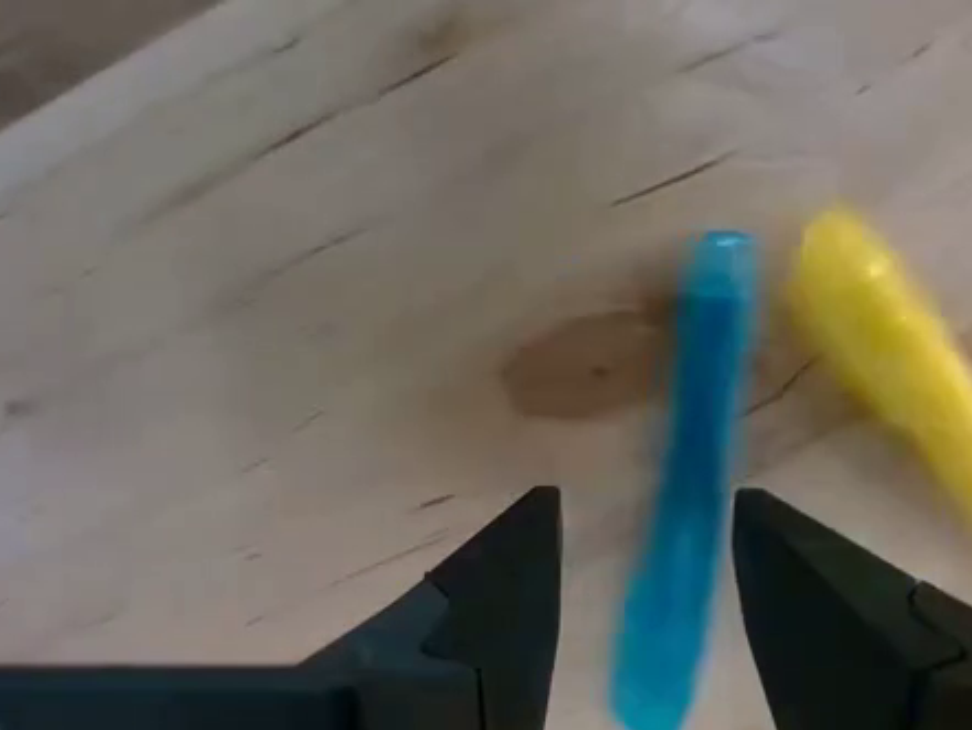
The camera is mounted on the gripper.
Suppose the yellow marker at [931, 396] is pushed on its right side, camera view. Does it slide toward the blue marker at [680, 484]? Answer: yes
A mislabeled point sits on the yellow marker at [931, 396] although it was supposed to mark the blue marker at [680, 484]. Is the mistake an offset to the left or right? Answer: right
